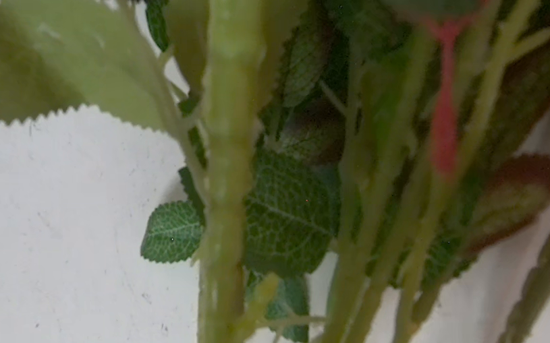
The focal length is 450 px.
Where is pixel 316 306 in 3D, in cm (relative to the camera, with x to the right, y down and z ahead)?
(1.2, 4.1, 14.6)

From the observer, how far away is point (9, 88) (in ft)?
0.286

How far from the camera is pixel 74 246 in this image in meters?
0.163

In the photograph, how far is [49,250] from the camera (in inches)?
6.48

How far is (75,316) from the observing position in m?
0.163

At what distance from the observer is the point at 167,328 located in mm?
156

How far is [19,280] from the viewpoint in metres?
0.167

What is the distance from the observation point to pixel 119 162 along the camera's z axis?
6.27 inches

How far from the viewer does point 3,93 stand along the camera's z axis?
0.086 metres

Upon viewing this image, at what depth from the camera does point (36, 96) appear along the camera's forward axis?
9.1cm
